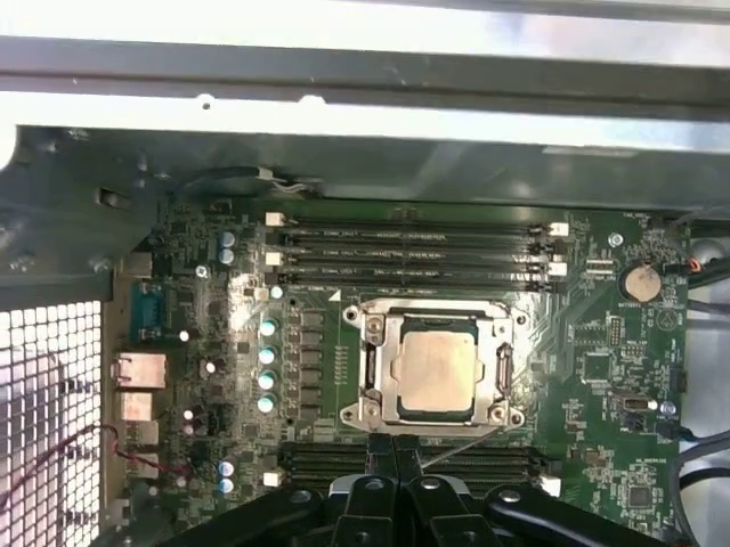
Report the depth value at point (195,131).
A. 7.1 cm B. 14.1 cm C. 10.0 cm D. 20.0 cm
C
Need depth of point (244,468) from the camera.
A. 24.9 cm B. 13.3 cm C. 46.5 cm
A
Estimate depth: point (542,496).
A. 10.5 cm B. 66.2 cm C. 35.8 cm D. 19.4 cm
A
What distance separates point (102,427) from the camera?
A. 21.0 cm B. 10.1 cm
A
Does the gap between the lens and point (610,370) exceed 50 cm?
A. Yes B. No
B
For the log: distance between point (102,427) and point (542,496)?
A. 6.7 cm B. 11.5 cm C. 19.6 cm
C
